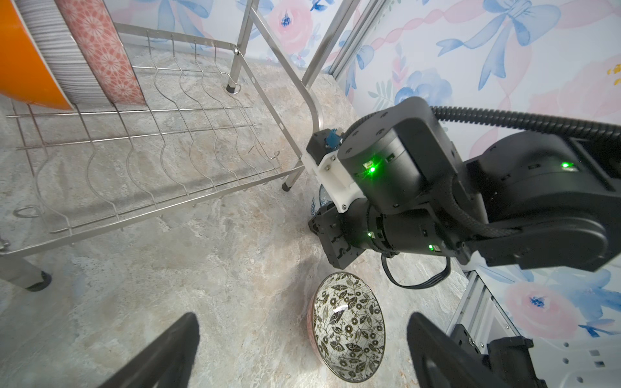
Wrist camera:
Operator: Against the black-white leaf bowl at <346, 318>, is the pink patterned bowl at <85, 14> positioned right or left in this shot?
Robot: Left.
Operator: Should the pink patterned bowl at <85, 14> go down or up in the frame in order to reach the black-white leaf bowl at <346, 318>?
Robot: Down.
Operator: The black-white leaf bowl at <346, 318> is the target. Does the pink patterned bowl at <85, 14> need to go farther from the camera or closer to it to reach it? Answer with one word.
Robot: Farther.
